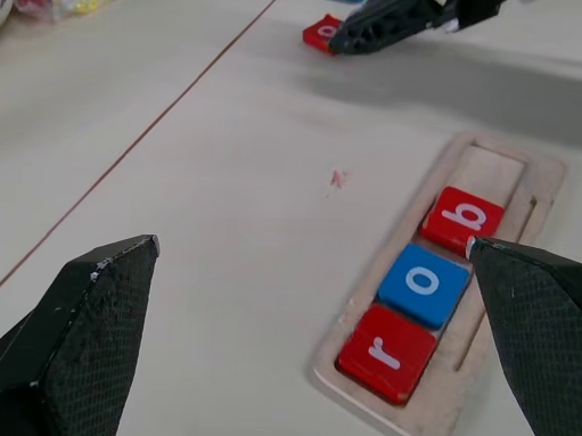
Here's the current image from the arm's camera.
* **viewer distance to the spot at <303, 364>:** 19.2 cm.
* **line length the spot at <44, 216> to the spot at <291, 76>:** 17.9 cm.
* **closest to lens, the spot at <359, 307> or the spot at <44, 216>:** The spot at <359, 307>.
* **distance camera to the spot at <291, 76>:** 30.8 cm.
